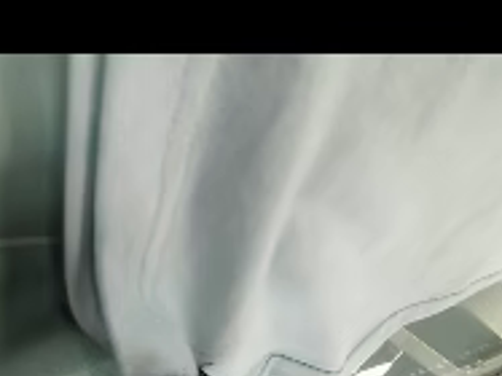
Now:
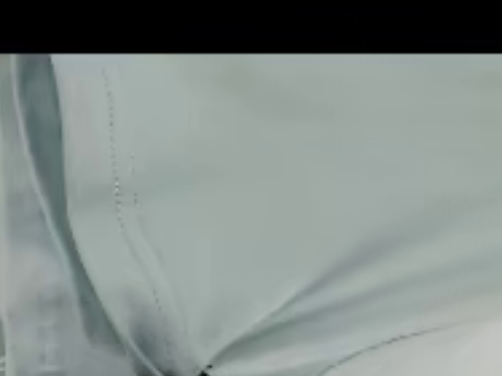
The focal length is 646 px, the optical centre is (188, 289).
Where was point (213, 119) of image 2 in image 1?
out of view
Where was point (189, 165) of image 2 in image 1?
out of view
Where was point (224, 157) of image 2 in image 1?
out of view
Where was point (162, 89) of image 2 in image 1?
out of view
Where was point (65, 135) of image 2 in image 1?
out of view
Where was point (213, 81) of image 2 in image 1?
out of view
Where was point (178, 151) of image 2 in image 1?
out of view
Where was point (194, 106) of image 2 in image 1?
out of view
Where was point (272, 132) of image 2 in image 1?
out of view
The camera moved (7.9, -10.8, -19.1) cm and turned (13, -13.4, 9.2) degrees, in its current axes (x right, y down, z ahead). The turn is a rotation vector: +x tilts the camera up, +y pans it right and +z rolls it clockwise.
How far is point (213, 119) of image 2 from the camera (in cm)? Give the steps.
Same point in image 1: out of view, so can't triangulate
Depth by eye ≈ 24.2 cm
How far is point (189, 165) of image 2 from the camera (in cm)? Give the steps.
Same point in image 1: out of view, so can't triangulate
Depth by eye ≈ 24.8 cm
